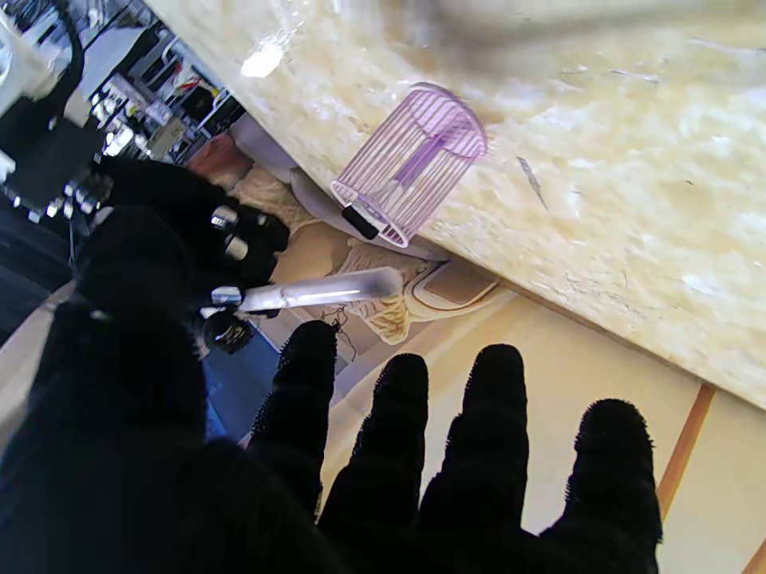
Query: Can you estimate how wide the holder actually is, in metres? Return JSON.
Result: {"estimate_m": 0.078}
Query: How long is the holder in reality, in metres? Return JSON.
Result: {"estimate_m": 0.118}
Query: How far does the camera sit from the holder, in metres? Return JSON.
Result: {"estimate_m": 0.344}
